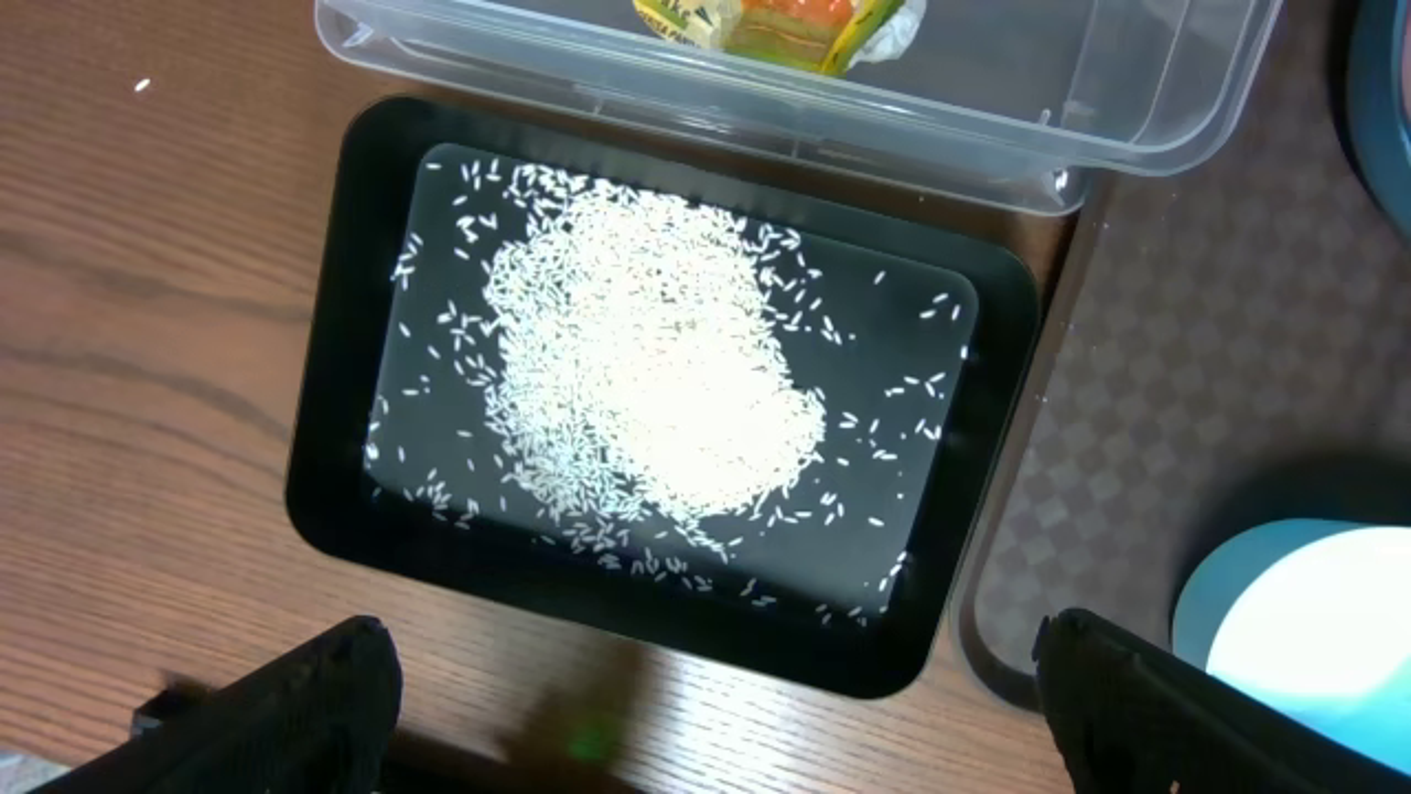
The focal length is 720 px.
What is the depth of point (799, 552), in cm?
32.1
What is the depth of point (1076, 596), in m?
0.316
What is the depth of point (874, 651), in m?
0.318
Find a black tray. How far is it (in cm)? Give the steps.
Pixel: (854, 658)
Edge pixels: (316, 310), (983, 486)
Apparent size = sqrt((983 - 316)^2 + (486 - 310)^2) = 690 px
True size ≈ 28.6 cm
Distance = focal length * true size / apparent size = 720 * 28.6 / 690 = 29.8 cm
